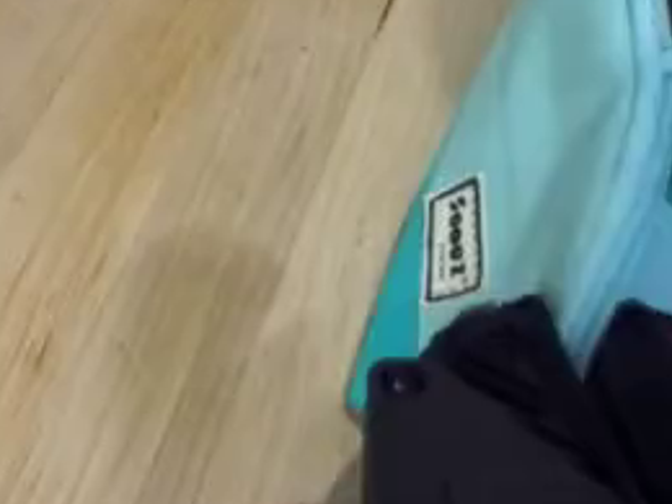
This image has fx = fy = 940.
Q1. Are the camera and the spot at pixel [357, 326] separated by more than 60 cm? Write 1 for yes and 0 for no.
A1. 0

